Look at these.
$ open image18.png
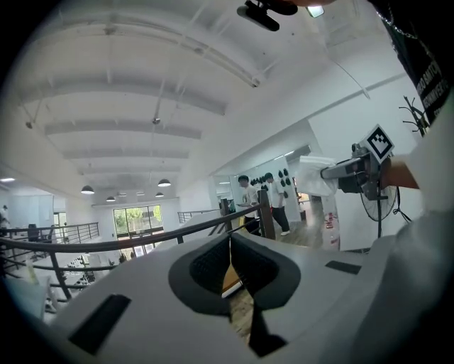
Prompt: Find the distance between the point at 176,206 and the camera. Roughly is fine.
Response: Around 23 feet

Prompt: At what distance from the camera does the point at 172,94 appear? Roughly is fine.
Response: Around 6 feet

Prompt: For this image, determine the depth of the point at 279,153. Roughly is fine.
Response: Around 10 feet

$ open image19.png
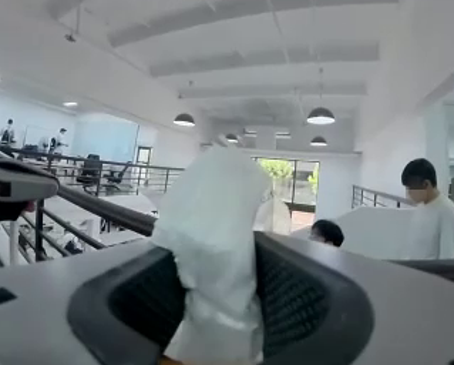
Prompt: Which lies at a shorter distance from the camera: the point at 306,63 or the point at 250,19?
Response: The point at 250,19

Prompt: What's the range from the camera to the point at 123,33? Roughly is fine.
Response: Around 11 feet

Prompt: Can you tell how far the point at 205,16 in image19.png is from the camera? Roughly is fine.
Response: Around 9 feet

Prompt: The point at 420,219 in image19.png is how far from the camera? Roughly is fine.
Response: Around 5 feet

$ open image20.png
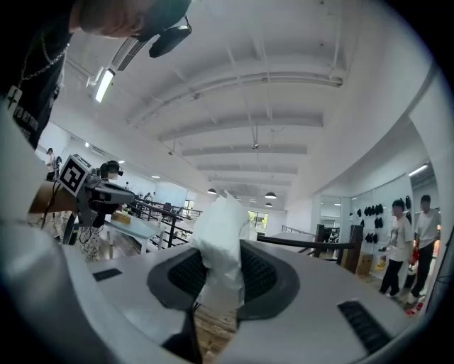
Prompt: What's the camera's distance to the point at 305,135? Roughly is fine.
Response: Around 9 feet

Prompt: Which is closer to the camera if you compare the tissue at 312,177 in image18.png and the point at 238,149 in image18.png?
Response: The tissue at 312,177 in image18.png

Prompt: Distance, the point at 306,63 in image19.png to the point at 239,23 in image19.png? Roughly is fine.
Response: Around 5 feet

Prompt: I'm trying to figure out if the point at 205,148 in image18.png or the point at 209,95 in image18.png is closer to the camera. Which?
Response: The point at 209,95 in image18.png

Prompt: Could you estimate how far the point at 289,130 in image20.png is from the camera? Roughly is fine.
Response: Around 9 feet

